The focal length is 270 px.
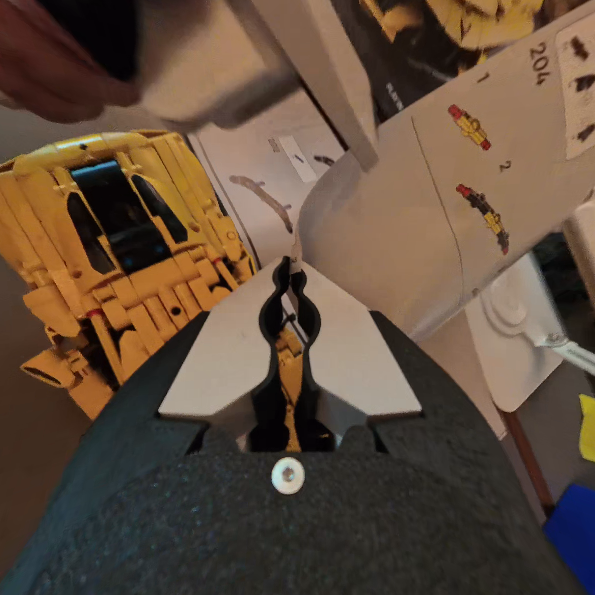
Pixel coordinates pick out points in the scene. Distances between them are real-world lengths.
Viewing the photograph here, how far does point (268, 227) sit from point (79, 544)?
20.4 cm

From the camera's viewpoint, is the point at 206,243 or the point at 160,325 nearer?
the point at 160,325

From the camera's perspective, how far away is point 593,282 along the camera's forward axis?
190 millimetres

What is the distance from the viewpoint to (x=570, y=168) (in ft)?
0.442

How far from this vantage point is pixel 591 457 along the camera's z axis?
1.198 ft

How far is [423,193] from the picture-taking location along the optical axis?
125mm

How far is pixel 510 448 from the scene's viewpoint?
0.316 m

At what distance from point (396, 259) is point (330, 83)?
83 millimetres

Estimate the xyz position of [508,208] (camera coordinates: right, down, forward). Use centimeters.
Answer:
(10.6, -4.5, 13.7)

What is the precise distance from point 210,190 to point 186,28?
116 millimetres

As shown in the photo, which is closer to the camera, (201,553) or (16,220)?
(201,553)

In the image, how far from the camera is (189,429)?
61mm

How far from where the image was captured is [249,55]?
0.244 feet

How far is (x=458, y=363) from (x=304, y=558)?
30.5cm

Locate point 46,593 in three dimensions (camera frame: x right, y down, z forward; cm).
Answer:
(-3.5, 4.1, 3.8)

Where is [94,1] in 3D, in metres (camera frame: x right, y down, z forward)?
(-0.055, -0.080, 0.069)

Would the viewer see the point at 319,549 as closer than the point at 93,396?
Yes

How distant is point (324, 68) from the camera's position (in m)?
0.072

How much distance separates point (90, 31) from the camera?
7.4 cm

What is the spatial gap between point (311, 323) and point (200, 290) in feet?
0.243

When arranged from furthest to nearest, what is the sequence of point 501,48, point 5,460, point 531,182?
point 501,48, point 5,460, point 531,182

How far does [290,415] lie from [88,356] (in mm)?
123

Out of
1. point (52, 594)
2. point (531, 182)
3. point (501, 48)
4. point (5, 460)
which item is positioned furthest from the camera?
point (501, 48)
